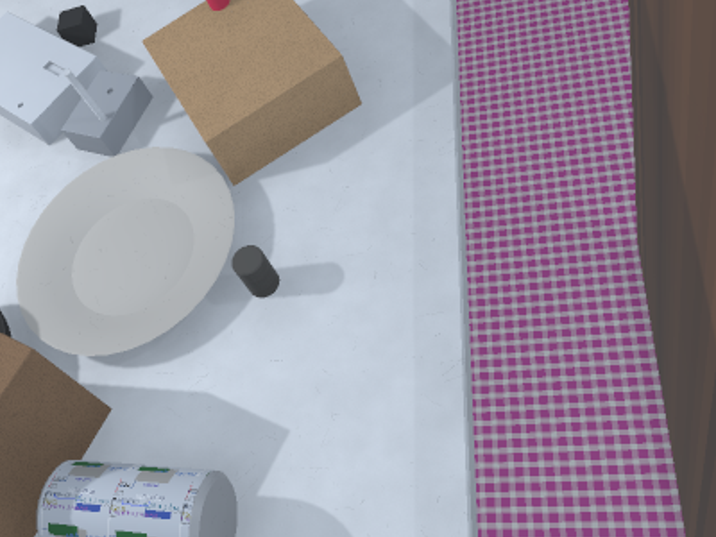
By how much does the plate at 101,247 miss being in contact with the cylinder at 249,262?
0.6 in
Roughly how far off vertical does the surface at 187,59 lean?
90 deg
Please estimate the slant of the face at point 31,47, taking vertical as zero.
90 deg
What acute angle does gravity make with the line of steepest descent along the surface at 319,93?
0 deg
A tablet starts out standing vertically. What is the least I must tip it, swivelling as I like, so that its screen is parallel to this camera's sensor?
57 deg
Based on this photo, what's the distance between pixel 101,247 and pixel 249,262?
6.8 in
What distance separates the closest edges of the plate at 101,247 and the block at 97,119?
0.8 in
